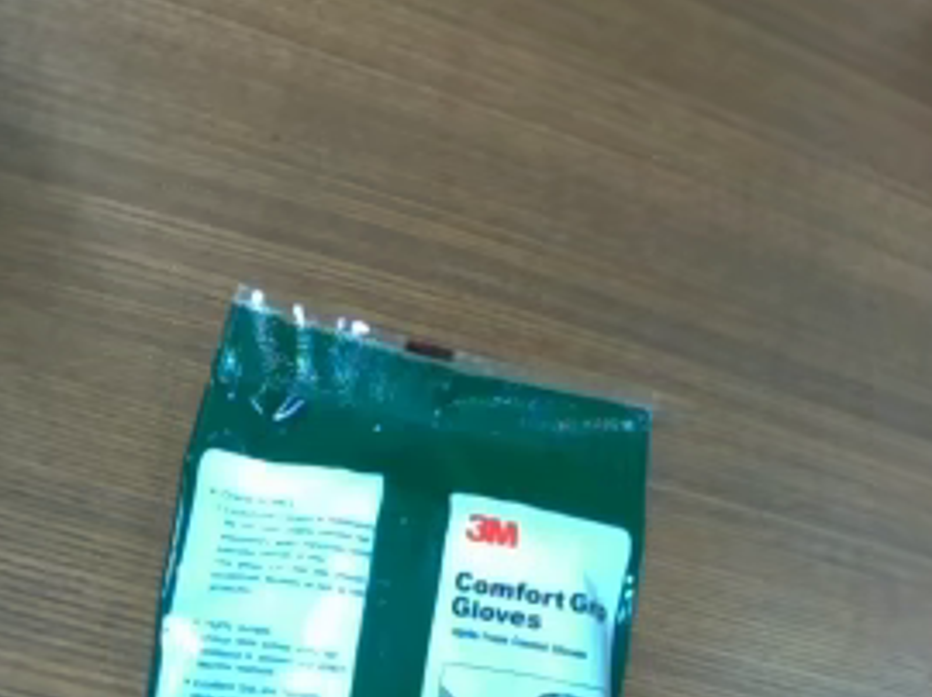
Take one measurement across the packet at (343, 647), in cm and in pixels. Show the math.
Real span: about 13.1 cm
Edge pixels: (161, 620), (618, 690)
Apparent span = sqrt((618 - 161)^2 + (690 - 620)^2) = 462 px
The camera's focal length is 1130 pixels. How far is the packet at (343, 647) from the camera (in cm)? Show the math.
Distance from the camera = focal length * real span / apparent span = 1130 * 13.1 / 462 = 32.0 cm
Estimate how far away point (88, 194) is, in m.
0.32
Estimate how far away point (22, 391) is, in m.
0.30
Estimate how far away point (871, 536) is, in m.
0.38
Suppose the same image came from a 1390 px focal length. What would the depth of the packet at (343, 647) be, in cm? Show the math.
Distance from the camera = focal length * real span / apparent span = 1390 * 13.1 / 462 = 39.4 cm
